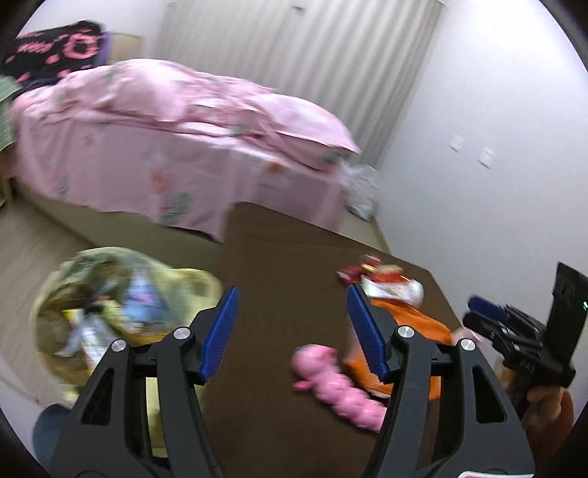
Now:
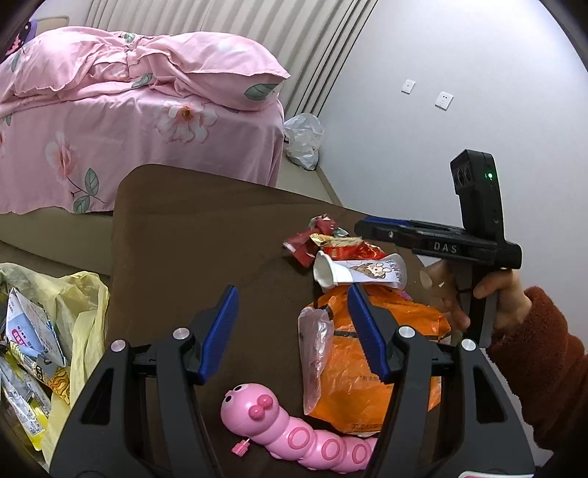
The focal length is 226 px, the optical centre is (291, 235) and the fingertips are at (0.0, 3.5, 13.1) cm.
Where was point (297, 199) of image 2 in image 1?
[353, 244]
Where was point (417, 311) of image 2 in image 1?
[428, 322]
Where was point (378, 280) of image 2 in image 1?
[397, 297]
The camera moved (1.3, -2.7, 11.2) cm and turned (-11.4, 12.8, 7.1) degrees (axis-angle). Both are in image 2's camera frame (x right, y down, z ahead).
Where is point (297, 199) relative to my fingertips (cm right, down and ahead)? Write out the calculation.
Match in image 1: (353, 244)
Lens distortion: small
With the camera's turn undone = (353, 244) rotated by (11.4, -12.8, -7.1) degrees = (299, 195)
Parallax in y = 195 - 199 = -4 px, too small to triangulate
Depth ≈ 37.5 cm
Right of the camera = (x - centre x) · depth / focal length = (297 - 291) · 37.5 / 226 = 1.0 cm
Down from the camera = (y - centre y) · depth / focal length = (199 - 235) · 37.5 / 226 = -6.0 cm
Offset = (right, down, depth) - fingertips = (1.0, -6.0, 37.5) - (0.0, 3.5, 13.1) = (1.0, -9.5, 24.4) cm
Between the fingers? no
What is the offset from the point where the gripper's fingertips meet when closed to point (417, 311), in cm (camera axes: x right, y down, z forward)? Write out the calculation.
Match in image 1: (428, 322)
Lens distortion: too large to triangulate
Depth ≈ 17.1 cm
Right of the camera ≈ 11.2 cm
Down from the camera ≈ 6.8 cm
Offset = (right, down, depth) - fingertips = (11.2, 6.8, 17.1) - (0.0, 3.5, 13.1) = (11.2, 3.3, 4.0) cm
Between the fingers? no
